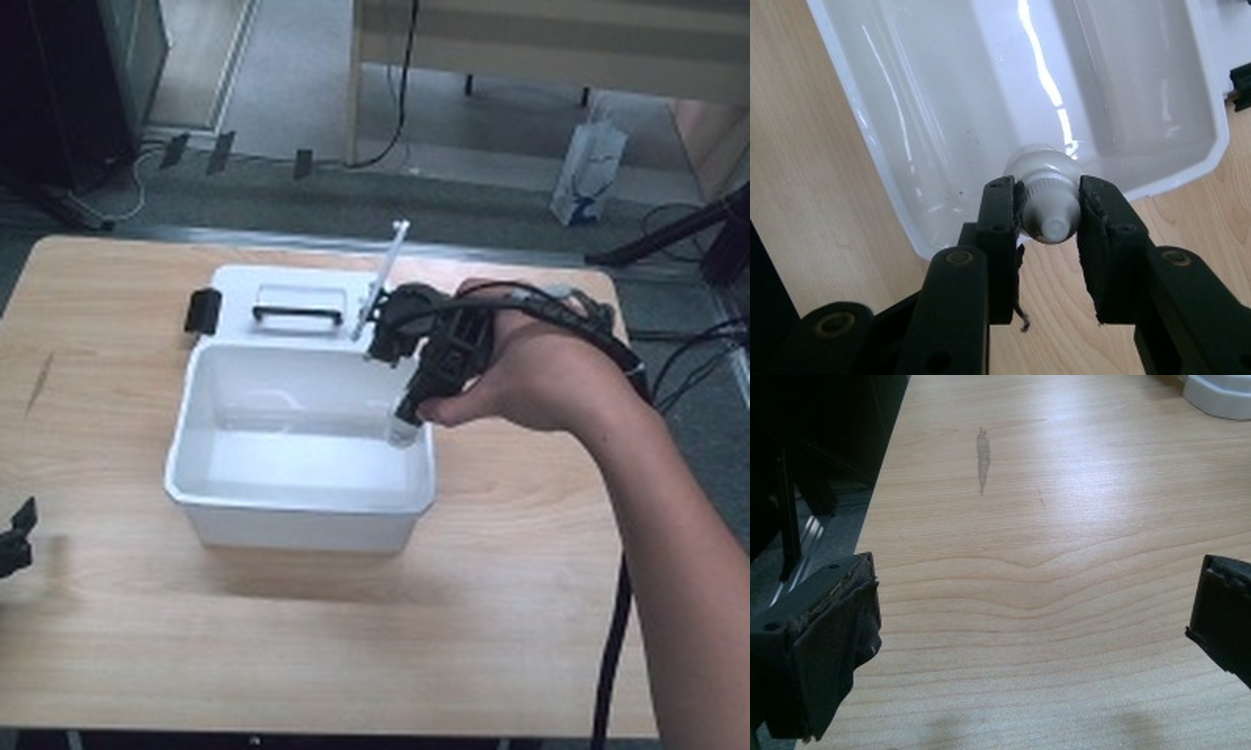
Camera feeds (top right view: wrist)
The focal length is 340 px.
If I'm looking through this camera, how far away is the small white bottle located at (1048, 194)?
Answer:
9.9cm
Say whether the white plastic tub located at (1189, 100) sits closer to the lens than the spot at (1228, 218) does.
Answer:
Yes
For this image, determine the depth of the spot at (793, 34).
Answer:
27.9cm
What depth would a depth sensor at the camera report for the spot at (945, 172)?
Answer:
29.6cm
